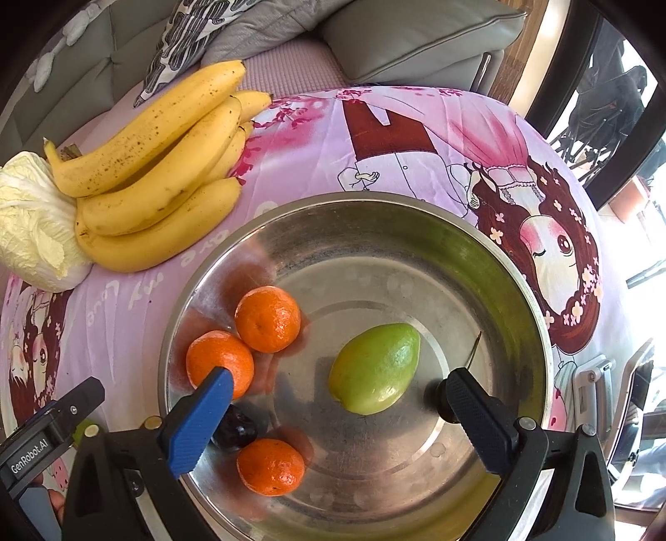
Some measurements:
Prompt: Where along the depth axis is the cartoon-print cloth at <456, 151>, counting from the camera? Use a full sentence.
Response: The distance from the camera to the cartoon-print cloth at <456, 151> is 19.8 cm.

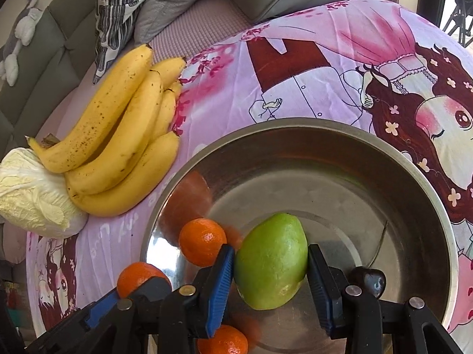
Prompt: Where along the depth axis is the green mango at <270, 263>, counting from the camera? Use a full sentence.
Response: The distance from the camera to the green mango at <270, 263> is 10.0 cm.

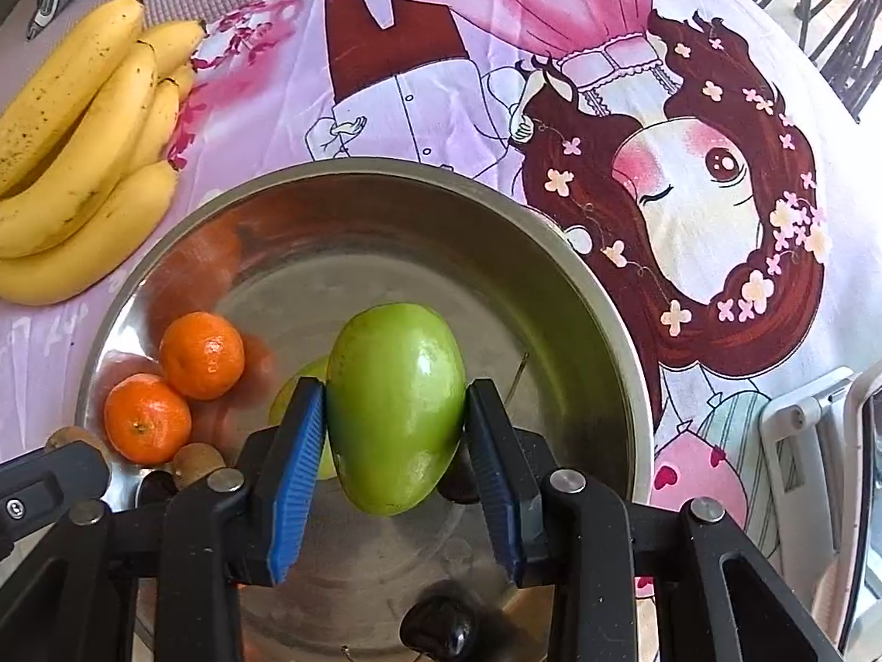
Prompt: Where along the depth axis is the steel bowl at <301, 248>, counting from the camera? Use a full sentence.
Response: The distance from the camera to the steel bowl at <301, 248> is 21.2 cm.

